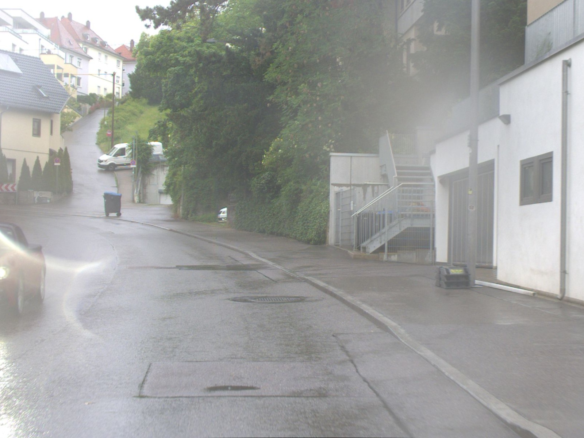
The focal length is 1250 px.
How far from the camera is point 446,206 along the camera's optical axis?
33.1m

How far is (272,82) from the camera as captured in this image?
50.1 m

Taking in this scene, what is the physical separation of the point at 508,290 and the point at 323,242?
1938 centimetres

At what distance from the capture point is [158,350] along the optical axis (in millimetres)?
12971

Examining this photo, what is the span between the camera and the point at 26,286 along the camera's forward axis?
53.4 feet

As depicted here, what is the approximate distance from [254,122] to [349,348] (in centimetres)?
3769

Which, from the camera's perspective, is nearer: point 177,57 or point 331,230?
point 331,230

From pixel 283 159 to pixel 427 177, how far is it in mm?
9522

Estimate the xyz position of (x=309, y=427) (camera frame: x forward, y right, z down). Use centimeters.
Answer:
(844, 12, 140)

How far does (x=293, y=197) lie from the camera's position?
4298cm

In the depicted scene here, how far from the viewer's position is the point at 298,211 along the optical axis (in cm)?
4380

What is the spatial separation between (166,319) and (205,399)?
6341 millimetres

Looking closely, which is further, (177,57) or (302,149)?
(177,57)

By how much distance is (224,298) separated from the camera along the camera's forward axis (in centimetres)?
1976

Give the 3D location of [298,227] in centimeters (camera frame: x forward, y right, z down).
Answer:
(4445, 24, 29)

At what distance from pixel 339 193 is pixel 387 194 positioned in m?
1.63

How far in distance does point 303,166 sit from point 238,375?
3648 centimetres

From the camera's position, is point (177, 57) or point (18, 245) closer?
point (18, 245)

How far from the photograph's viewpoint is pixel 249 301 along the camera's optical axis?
62.7ft

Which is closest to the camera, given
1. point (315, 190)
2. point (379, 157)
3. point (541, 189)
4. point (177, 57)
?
point (541, 189)

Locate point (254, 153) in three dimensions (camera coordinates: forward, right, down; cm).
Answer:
(4933, -146, -255)

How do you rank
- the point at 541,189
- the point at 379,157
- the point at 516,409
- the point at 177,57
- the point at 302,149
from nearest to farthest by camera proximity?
the point at 516,409 → the point at 541,189 → the point at 379,157 → the point at 302,149 → the point at 177,57

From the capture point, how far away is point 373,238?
34.9 m
